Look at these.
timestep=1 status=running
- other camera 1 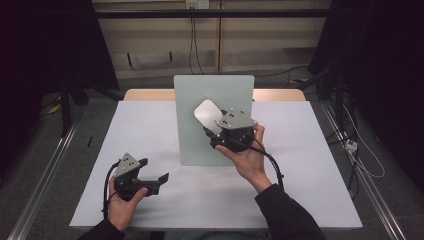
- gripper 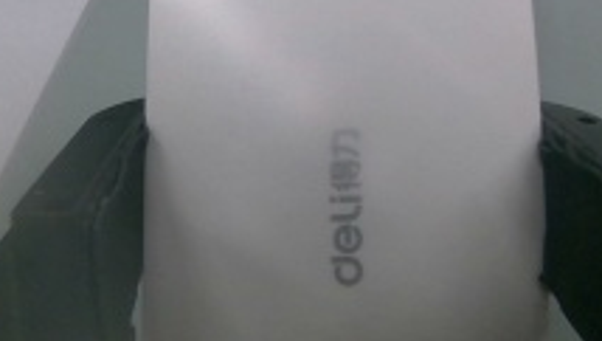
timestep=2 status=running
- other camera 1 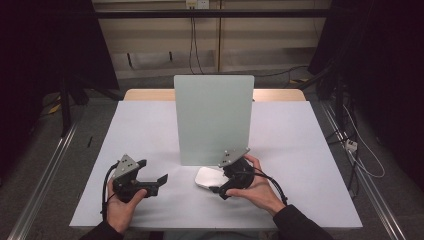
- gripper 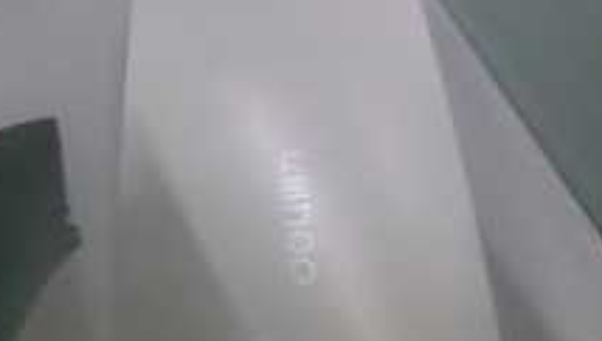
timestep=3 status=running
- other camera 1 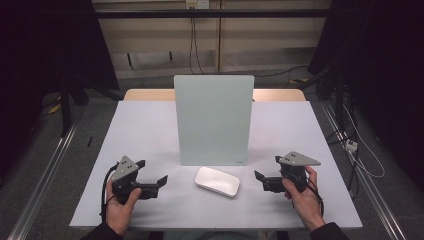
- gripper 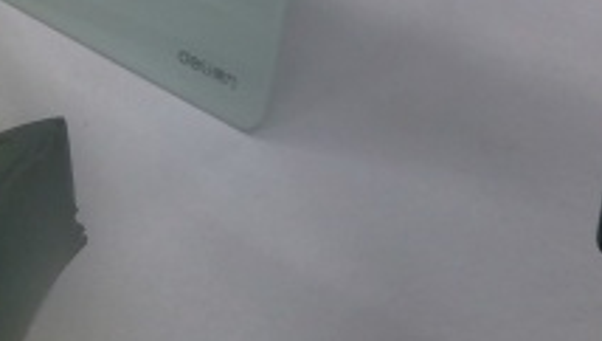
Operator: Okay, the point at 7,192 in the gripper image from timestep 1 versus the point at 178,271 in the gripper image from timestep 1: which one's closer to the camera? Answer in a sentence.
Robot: Of the point at 7,192 in the gripper image from timestep 1 and the point at 178,271 in the gripper image from timestep 1, the one in front from the camera's view is the point at 178,271 in the gripper image from timestep 1.
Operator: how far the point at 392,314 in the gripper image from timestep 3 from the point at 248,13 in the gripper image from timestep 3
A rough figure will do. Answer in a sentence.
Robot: As the crow flies, the point at 392,314 in the gripper image from timestep 3 to the point at 248,13 in the gripper image from timestep 3 is 8 cm.
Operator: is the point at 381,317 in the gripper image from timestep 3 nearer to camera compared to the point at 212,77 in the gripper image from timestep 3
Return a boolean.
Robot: true
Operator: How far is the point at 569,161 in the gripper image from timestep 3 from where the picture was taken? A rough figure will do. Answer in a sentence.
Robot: The point at 569,161 in the gripper image from timestep 3 has a depth from the camera of 17 cm.
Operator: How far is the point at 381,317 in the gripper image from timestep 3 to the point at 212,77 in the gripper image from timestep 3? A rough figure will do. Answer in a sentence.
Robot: The estimated distance from the point at 212,77 in the gripper image from timestep 3 to the point at 381,317 in the gripper image from timestep 3 is 8 cm.
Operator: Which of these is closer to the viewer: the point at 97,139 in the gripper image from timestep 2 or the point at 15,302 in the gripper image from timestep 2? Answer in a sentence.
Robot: Depth-wise, of the point at 97,139 in the gripper image from timestep 2 and the point at 15,302 in the gripper image from timestep 2, the nearer is the point at 15,302 in the gripper image from timestep 2.
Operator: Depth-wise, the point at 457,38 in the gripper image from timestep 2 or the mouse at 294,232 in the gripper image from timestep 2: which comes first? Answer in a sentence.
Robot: From the camera's viewpoint, the closer of the point at 457,38 in the gripper image from timestep 2 and the mouse at 294,232 in the gripper image from timestep 2 is the mouse at 294,232 in the gripper image from timestep 2.
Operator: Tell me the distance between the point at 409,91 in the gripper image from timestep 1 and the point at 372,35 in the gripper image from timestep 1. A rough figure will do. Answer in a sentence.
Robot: Going straight from the point at 409,91 in the gripper image from timestep 1 to the point at 372,35 in the gripper image from timestep 1 covers 1 cm.
